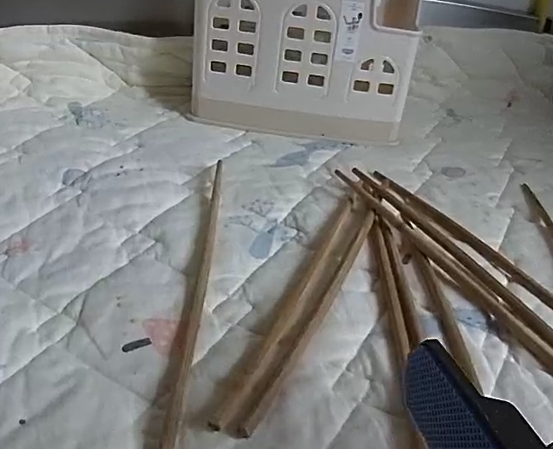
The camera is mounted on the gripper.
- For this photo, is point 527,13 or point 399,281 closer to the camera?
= point 399,281
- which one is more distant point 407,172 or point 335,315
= point 407,172
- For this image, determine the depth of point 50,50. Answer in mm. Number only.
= 450
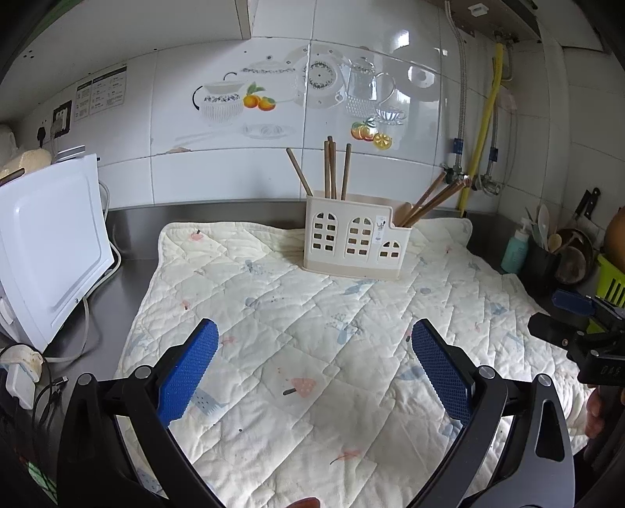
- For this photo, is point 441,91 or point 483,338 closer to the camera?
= point 483,338
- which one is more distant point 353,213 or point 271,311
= point 353,213
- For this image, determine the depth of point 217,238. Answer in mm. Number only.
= 464
